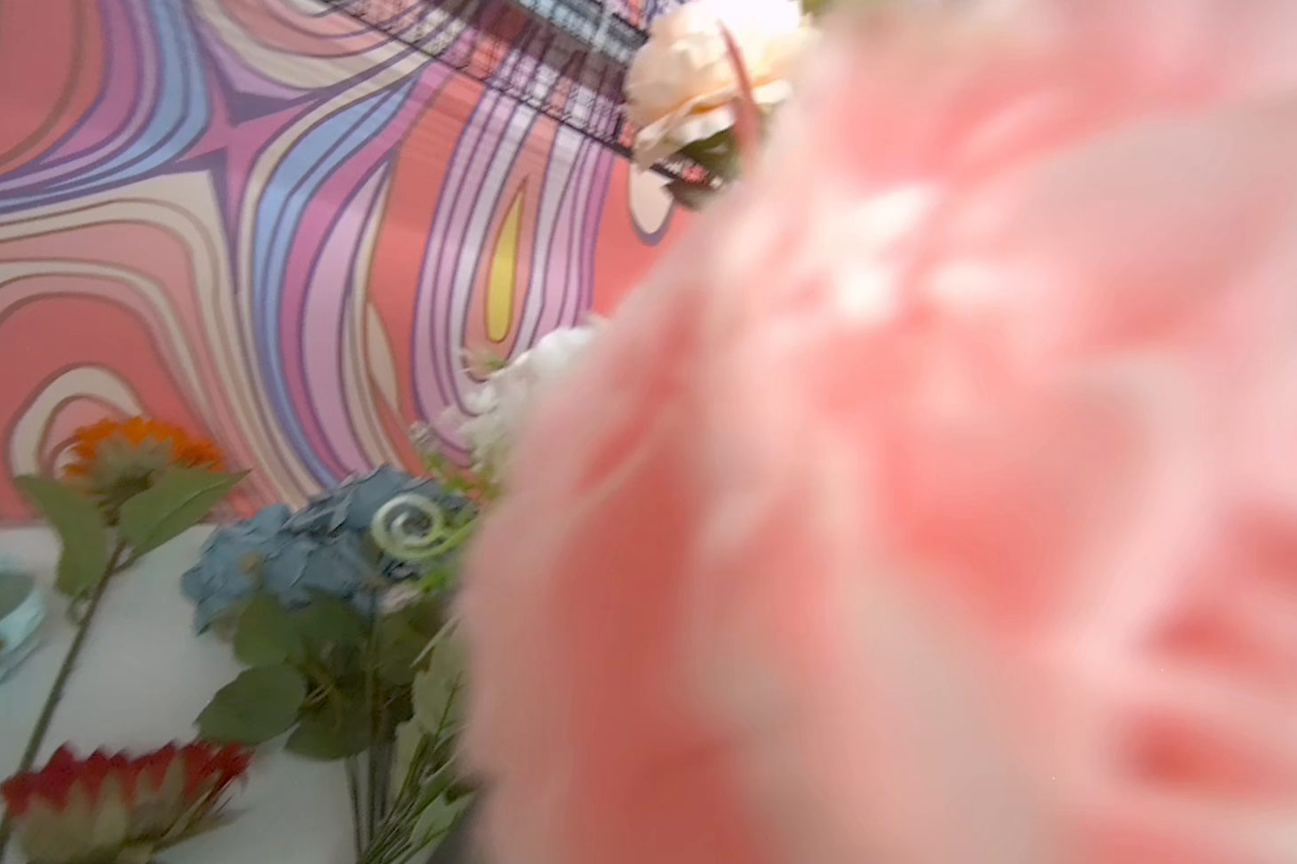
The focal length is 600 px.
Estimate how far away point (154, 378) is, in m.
0.466
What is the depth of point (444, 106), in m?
0.499
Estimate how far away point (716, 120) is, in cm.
21.0
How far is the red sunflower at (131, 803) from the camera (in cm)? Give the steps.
Actual span ≈ 4.0 cm
Opposite edges: (119, 751), (141, 845)
Span in pixels = √((141 − 119)² + (845 − 751)²) = 97 px
Depth = focal length × actual span ÷ span in pixels = 600 × 4.0 ÷ 97 = 24.7 cm
